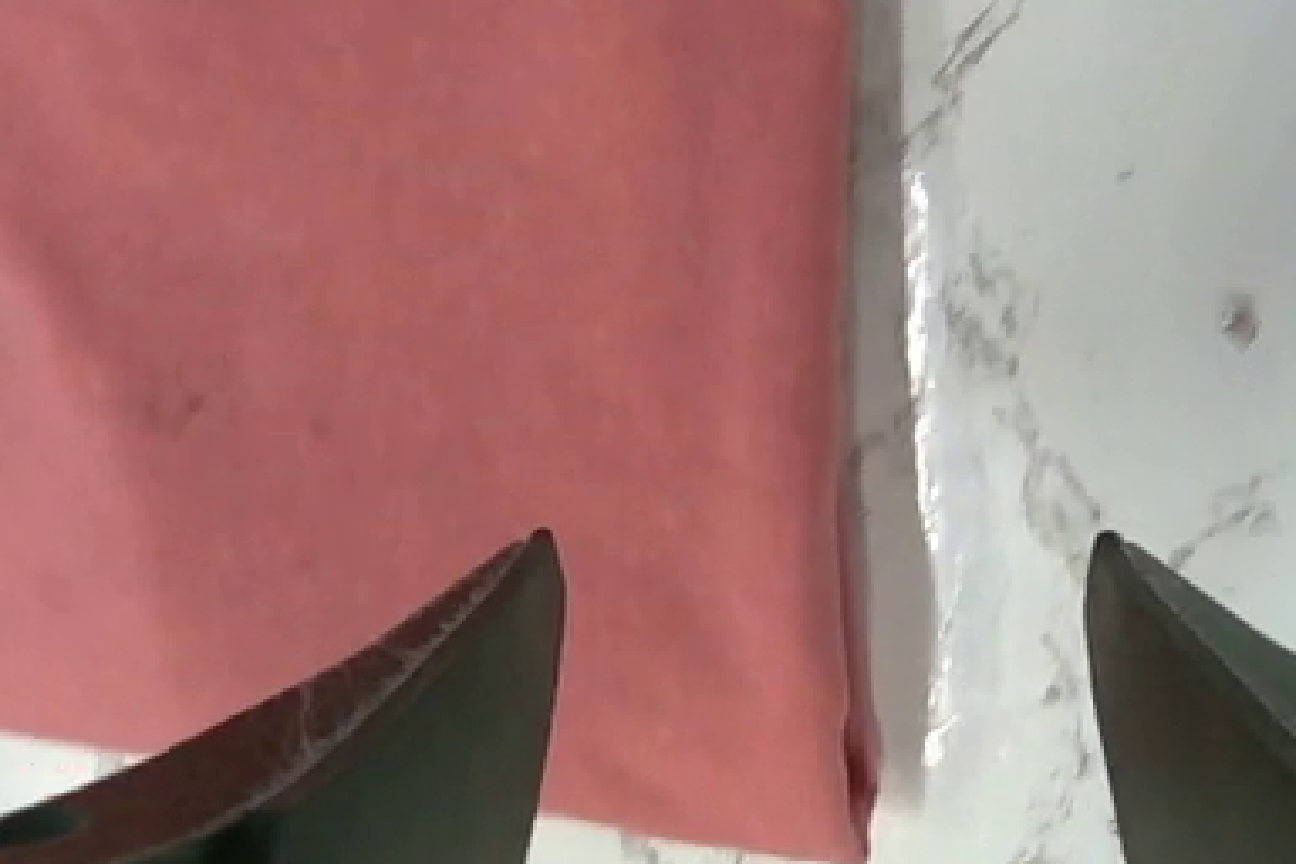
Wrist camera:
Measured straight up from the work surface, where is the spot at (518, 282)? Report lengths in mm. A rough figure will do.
Roughly 18 mm
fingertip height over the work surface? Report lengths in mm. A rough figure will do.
Roughly 66 mm
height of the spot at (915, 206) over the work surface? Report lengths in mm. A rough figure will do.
Roughly 0 mm
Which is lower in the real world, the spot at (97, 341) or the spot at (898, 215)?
The spot at (898, 215)
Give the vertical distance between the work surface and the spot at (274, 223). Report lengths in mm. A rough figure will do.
Roughly 22 mm
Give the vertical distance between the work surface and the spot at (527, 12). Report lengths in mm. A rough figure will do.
Roughly 17 mm
